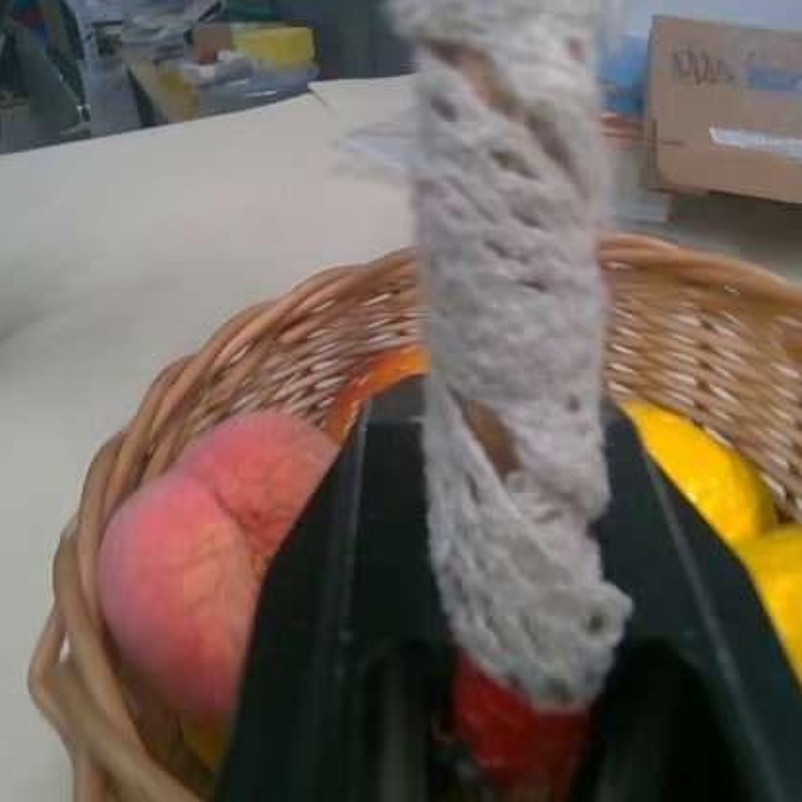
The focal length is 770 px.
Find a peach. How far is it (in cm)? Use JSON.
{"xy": [188, 545], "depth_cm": 14.1}
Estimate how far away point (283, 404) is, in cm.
22.5
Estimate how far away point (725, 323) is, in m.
0.24
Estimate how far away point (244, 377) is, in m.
0.21
